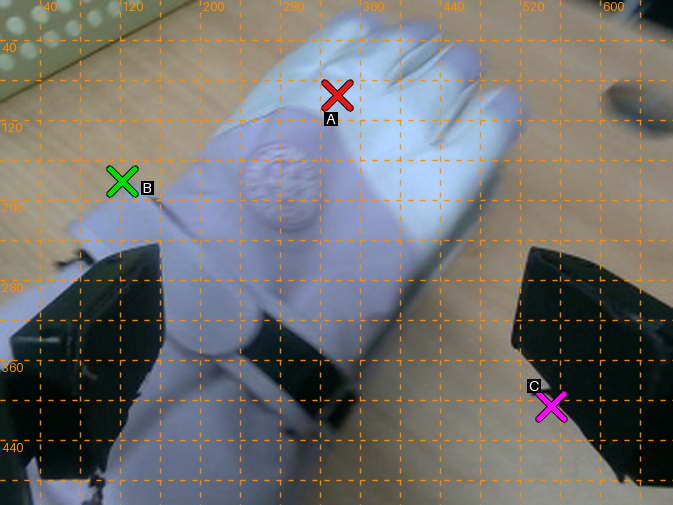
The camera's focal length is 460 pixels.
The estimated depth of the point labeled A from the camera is 17.8 centimetres.
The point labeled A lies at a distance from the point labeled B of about 12.9 centimetres.
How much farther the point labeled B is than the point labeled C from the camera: 3.4 centimetres.
